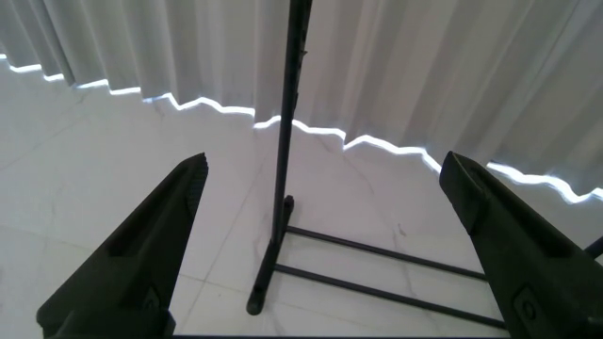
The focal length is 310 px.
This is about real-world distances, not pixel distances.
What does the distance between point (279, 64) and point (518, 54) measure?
2.853 ft

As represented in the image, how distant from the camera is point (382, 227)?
1.044m

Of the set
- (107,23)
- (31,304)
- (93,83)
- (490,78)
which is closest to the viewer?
(31,304)

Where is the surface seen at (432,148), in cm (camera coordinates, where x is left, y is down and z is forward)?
(-58.9, -9.7, 134.9)

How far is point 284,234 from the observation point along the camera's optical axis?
0.957 metres

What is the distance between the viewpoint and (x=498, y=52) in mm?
1052

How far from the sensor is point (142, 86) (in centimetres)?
140.7

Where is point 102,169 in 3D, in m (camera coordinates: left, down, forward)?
(0.701, -0.004, 1.071)

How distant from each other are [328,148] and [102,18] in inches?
42.90

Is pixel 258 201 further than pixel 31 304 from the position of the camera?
Yes

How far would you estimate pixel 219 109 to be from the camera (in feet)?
4.784

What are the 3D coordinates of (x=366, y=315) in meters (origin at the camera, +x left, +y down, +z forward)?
(-0.178, 0.388, 0.807)

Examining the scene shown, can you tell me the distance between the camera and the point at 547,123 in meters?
1.188

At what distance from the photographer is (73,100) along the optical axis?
1351 millimetres

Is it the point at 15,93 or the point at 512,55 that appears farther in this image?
the point at 15,93

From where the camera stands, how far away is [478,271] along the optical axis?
0.942 metres

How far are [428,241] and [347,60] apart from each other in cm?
75.2

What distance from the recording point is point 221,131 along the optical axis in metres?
1.334

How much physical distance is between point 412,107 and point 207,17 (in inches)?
36.29

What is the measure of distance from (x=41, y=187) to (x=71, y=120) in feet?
1.292

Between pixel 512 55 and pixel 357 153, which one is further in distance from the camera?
pixel 357 153

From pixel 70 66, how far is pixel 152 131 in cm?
54.0

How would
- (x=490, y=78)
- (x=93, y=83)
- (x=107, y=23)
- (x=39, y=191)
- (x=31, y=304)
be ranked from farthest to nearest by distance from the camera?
(x=93, y=83)
(x=107, y=23)
(x=490, y=78)
(x=39, y=191)
(x=31, y=304)
